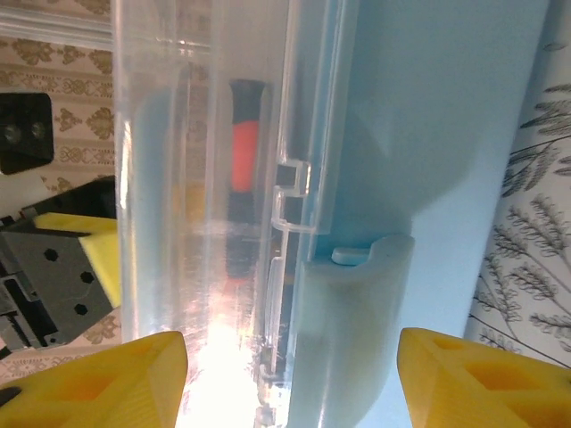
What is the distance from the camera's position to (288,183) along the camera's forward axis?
108mm

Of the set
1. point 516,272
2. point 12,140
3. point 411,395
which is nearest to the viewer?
point 411,395

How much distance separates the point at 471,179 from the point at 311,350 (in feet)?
0.27

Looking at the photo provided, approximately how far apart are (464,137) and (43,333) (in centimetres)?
20.5

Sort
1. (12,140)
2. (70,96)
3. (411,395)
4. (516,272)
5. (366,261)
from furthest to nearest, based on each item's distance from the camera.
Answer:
(70,96), (12,140), (516,272), (366,261), (411,395)

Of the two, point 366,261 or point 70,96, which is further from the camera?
point 70,96

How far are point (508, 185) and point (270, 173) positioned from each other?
0.09m

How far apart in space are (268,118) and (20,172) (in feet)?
0.54

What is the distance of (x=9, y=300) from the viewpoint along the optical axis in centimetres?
16.2

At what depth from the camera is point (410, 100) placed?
11.2 cm

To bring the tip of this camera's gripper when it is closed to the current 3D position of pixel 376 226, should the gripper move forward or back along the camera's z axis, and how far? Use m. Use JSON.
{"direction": "forward", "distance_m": 0.026}

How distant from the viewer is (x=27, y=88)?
68.3 cm

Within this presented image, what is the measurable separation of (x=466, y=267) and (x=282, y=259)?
0.07 meters

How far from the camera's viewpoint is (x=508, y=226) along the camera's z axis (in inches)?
5.16

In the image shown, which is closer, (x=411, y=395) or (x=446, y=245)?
(x=411, y=395)

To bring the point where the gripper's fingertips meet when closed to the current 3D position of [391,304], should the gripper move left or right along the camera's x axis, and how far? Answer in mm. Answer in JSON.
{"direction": "right", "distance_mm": 30}

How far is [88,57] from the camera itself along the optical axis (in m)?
0.71

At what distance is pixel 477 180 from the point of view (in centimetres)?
12.5

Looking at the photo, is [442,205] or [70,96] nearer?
[442,205]

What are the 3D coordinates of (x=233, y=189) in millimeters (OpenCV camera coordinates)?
(-17, -8, 110)

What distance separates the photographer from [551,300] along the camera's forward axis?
115mm

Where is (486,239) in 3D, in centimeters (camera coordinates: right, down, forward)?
(7.6, 1.0, 13.3)

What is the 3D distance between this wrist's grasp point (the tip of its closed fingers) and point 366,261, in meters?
0.03

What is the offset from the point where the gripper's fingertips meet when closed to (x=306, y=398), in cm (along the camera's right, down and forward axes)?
(0.4, 2.0, 1.0)

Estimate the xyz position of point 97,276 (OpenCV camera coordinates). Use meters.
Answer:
(-0.082, 0.027, 0.149)

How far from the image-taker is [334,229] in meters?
0.12

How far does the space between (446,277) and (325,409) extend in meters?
0.07
